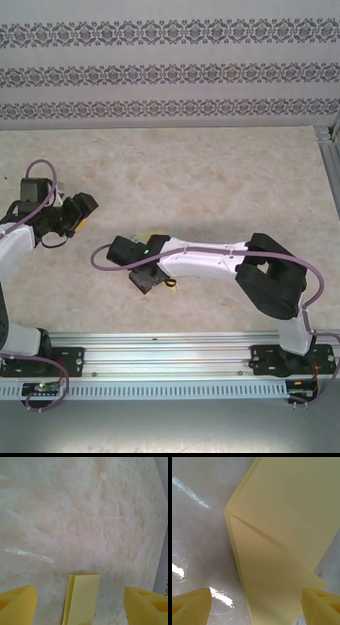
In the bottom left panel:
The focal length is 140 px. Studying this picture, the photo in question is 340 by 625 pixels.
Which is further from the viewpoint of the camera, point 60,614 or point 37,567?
point 60,614

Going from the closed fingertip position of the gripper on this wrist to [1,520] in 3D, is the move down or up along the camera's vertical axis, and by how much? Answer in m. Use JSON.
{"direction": "up", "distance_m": 0.058}

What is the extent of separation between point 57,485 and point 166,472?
0.512 m

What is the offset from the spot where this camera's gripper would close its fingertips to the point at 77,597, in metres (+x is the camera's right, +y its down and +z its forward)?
(-0.009, 0.072, 0.163)

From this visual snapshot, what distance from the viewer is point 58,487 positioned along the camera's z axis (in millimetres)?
198

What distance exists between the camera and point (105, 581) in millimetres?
334

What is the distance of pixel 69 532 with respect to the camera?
0.737ft

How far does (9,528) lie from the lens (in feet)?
0.507

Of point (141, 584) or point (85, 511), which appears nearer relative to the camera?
point (85, 511)

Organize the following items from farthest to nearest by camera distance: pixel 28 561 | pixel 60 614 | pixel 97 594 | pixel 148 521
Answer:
pixel 148 521 > pixel 97 594 > pixel 60 614 > pixel 28 561

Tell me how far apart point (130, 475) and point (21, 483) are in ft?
0.961

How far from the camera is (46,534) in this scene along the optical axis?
19.3cm

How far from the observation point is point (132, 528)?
407 mm

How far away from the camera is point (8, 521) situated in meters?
0.153

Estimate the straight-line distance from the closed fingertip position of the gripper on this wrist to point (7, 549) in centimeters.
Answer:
11.0

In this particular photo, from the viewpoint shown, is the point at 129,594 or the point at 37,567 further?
the point at 37,567

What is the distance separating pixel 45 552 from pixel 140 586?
46.8 cm

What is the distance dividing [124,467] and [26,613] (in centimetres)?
35.7

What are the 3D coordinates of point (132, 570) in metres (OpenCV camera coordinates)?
(0.156, 0.095, 0.451)

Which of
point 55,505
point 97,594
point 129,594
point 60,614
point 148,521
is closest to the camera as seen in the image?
point 129,594

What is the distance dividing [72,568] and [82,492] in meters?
0.132

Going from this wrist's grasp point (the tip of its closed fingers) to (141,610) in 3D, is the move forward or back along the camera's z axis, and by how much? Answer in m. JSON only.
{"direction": "back", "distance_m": 0.024}

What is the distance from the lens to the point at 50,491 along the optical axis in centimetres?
18.9

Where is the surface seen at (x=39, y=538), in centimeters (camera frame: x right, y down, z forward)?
(-6.1, -0.4, 18.5)

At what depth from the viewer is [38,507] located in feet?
0.587

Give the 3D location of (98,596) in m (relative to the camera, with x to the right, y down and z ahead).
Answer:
(0.034, 0.130, 0.319)

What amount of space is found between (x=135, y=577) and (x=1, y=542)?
45.3 cm
